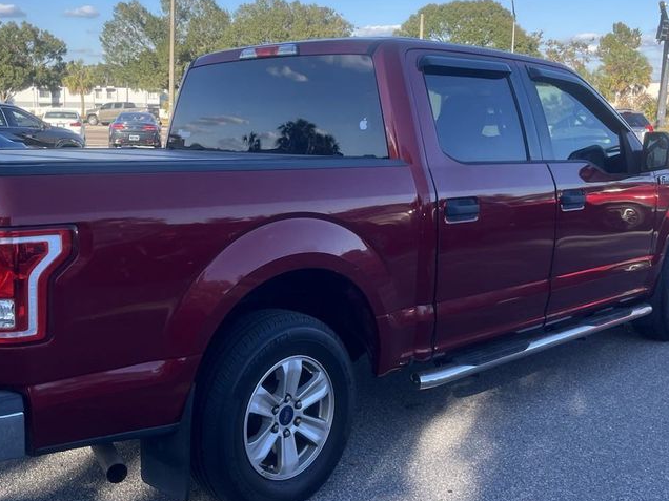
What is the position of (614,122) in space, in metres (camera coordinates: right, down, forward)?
(1.79, -0.83, 5.08)

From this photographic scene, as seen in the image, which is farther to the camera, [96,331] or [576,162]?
[576,162]

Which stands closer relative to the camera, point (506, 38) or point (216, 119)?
point (216, 119)

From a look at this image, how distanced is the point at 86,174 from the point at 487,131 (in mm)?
2400

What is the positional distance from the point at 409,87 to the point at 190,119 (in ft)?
4.92

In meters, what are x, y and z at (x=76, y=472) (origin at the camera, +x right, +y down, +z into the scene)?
(-1.22, 1.05, 3.52)

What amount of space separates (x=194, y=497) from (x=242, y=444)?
22.4 inches

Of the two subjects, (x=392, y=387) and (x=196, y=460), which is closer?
(x=196, y=460)

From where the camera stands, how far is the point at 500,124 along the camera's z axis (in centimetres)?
426

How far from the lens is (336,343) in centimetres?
332

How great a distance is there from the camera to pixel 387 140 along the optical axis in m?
3.68

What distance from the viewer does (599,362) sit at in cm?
549

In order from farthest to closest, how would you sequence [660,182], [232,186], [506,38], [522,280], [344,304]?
[506,38] > [660,182] > [522,280] > [344,304] > [232,186]

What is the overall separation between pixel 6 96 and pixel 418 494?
69596 millimetres

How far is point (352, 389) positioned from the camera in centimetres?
345

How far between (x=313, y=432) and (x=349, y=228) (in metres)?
0.90

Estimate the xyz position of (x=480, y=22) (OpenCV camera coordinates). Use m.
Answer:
(11.61, -18.34, 62.02)

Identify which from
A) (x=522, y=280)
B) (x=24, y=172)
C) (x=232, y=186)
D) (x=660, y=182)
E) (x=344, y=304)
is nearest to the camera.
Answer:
(x=24, y=172)

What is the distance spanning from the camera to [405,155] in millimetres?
3625

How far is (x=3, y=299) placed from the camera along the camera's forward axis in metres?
2.30

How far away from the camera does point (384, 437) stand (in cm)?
411

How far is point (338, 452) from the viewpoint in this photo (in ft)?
11.3

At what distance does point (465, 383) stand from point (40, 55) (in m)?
67.6
